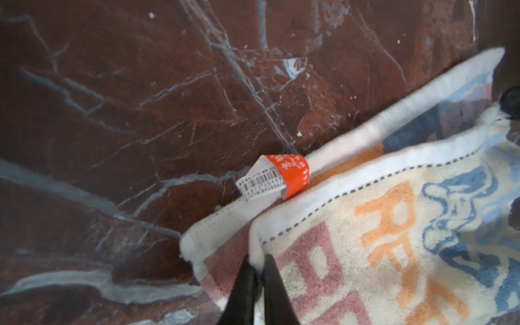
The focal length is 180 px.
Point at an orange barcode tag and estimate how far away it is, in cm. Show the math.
Pixel: (292, 174)
Opposite edges: (239, 178), (309, 175)
Apparent span = √((309 − 239)² + (178 − 175)²) = 70 px
Physical span ≈ 3.6 cm
Depth = focal length × physical span / apparent span = 180 × 3.6 / 70 = 9.3 cm
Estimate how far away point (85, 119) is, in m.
0.07
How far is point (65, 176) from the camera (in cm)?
7.3
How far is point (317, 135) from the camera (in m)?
0.11
